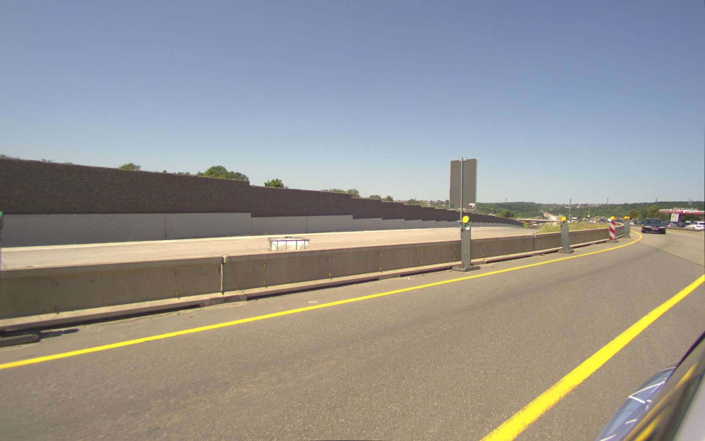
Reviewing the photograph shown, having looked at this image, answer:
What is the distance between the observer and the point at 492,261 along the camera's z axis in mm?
11626

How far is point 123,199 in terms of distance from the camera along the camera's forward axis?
2566cm

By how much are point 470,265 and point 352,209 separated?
142ft

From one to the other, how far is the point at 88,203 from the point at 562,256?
88.5ft

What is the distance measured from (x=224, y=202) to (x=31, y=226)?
46.5 feet

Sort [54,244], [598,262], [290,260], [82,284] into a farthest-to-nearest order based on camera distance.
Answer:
[54,244], [598,262], [290,260], [82,284]

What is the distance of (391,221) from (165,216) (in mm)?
42494

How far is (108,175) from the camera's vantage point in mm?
24728

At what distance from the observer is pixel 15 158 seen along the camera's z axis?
20.6m

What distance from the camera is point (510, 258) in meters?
12.6

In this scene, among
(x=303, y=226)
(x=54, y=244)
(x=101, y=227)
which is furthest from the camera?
(x=303, y=226)

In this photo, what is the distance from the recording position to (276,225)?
3903 cm

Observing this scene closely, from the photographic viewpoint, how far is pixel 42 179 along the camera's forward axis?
21700mm

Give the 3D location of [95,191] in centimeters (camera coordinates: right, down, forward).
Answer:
(-1672, -159, 2412)

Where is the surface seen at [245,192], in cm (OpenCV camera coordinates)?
(-994, -222, 3539)

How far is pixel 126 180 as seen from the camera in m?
25.8

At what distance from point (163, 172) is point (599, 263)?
28.1 meters

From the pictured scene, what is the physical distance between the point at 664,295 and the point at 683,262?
21.7 ft

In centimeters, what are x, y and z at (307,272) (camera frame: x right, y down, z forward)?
(-80, 109, 734)

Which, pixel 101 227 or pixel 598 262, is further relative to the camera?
pixel 101 227

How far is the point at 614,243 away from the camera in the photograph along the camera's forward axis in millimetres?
18905

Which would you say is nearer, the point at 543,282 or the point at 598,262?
the point at 543,282

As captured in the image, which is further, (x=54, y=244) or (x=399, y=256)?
(x=54, y=244)
